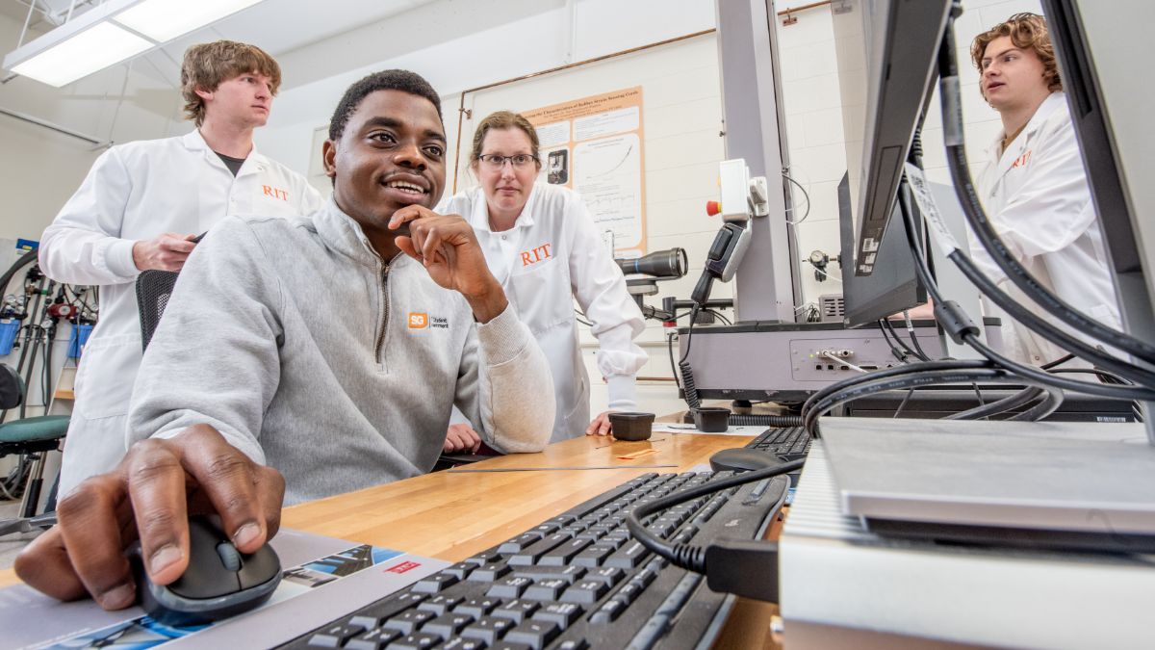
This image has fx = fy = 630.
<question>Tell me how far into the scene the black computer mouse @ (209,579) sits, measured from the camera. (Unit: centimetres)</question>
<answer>33.2</answer>
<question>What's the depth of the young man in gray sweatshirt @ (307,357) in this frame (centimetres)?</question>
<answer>81.3</answer>
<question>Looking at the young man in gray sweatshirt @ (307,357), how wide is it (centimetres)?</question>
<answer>41.9</answer>
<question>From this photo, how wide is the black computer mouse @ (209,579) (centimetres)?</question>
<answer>5.5</answer>
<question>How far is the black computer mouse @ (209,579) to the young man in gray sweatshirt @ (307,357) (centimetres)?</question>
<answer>51.4</answer>
